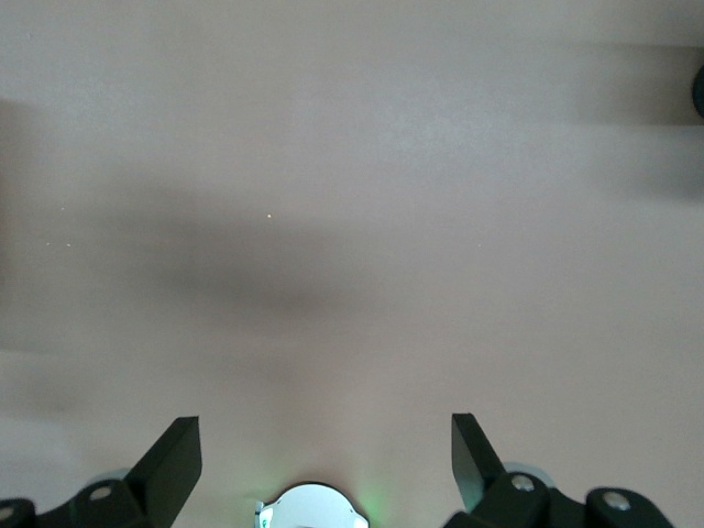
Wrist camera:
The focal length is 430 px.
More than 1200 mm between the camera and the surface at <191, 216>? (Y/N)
N

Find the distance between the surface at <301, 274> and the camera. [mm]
648

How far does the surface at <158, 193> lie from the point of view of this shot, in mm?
627

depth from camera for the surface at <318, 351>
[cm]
67.6

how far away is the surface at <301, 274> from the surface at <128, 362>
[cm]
32.7

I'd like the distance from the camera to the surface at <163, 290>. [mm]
661

